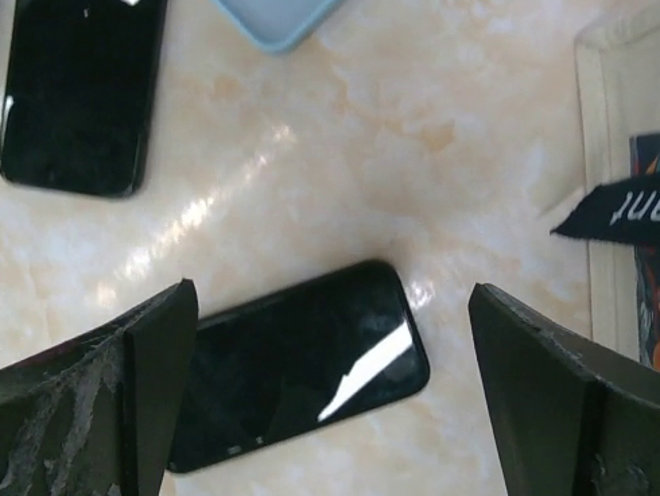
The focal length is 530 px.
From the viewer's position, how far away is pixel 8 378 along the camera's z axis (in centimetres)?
8.8

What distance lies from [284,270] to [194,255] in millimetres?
48

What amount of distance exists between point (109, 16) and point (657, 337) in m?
0.297

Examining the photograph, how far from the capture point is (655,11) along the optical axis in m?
0.214

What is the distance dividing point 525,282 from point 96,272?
22.8 centimetres

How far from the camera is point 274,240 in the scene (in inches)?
10.98

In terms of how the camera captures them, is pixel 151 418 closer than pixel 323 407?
Yes

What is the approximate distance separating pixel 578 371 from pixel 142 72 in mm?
247

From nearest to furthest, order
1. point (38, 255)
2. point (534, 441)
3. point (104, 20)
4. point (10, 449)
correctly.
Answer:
point (10, 449)
point (534, 441)
point (104, 20)
point (38, 255)

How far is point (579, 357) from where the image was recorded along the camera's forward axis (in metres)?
0.090

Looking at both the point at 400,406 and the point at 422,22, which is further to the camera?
the point at 400,406

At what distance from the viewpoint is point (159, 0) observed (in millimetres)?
258

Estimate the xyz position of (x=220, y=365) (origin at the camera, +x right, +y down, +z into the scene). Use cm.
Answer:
(-5.7, 6.1, 27.9)

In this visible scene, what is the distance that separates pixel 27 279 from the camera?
0.283 meters

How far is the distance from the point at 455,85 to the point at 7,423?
0.249 meters

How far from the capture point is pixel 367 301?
0.274 metres

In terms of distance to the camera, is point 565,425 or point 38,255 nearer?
point 565,425

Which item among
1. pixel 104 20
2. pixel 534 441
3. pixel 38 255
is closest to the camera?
pixel 534 441

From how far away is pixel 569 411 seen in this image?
8.4cm

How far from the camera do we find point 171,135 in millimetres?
273

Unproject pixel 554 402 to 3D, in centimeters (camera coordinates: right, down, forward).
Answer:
(3.9, 2.6, 9.0)

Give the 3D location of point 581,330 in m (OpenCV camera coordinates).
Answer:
(0.136, 0.045, 0.283)

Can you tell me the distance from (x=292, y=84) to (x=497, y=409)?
19.8 centimetres
